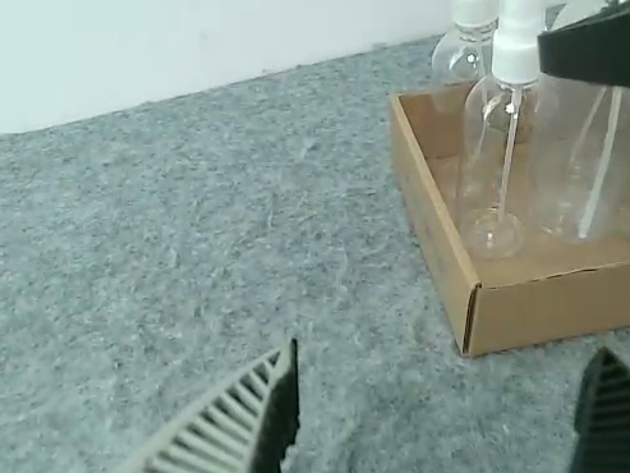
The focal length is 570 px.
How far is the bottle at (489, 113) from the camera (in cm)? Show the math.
Actual size ≈ 3.1 cm
Opposite edges: (464, 111), (527, 117)
Size in pixels = √((527 − 464)² + (117 − 111)²) = 63 px
Distance = focal length × actual size / size in pixels = 570 × 3.1 / 63 = 28.0 cm
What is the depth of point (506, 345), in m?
0.283
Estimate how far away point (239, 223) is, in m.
0.380
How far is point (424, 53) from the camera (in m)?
0.523
